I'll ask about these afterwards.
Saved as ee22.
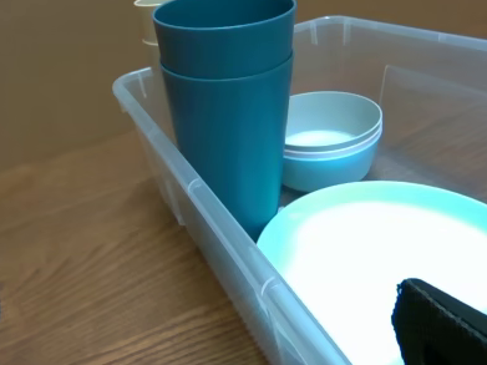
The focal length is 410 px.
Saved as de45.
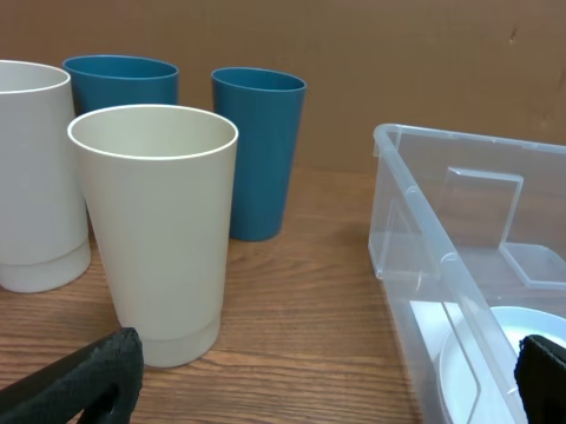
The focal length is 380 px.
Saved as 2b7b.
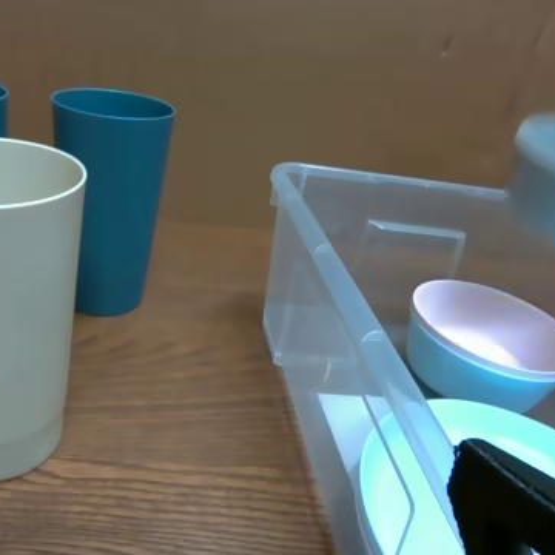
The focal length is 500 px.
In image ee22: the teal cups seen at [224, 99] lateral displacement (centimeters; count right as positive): +1.5
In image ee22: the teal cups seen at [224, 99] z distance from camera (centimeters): 24.1
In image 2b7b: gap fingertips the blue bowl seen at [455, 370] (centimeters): 30.6
